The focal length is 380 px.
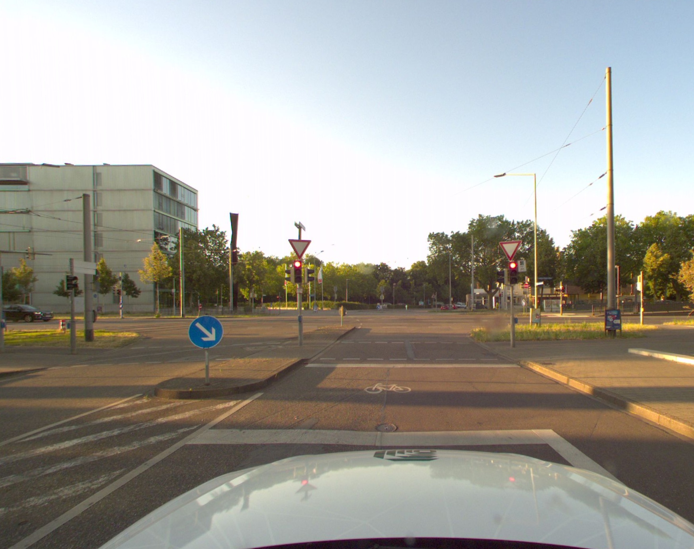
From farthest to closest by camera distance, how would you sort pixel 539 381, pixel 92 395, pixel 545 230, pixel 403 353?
pixel 545 230
pixel 403 353
pixel 92 395
pixel 539 381

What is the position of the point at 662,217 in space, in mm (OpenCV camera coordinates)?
(55603, -10082, 61089)

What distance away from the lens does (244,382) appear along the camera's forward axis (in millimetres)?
7364

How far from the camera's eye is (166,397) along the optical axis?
273 inches

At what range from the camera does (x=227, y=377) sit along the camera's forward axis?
7.59 m

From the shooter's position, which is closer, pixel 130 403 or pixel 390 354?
pixel 130 403

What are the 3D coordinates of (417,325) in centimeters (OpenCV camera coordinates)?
(501, 346, 2575)

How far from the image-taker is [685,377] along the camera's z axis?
6.29 meters

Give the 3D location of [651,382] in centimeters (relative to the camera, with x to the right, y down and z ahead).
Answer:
(549, 190, 607)

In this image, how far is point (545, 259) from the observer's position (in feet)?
175

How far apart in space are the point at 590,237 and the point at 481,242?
21787 mm

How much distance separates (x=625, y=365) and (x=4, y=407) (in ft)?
39.4

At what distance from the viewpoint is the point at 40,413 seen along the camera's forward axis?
6504mm

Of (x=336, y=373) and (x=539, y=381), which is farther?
(x=336, y=373)

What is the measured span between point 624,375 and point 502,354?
503 cm

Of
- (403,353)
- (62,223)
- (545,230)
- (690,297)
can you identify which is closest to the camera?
(690,297)

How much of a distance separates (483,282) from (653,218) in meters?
30.4

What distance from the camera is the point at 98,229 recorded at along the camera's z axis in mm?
76521

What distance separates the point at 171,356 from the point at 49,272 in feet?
258

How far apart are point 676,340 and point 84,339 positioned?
2556 cm

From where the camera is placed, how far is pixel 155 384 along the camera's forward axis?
24.2 ft

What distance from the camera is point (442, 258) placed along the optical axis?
6465 centimetres

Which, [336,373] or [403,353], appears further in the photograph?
[403,353]
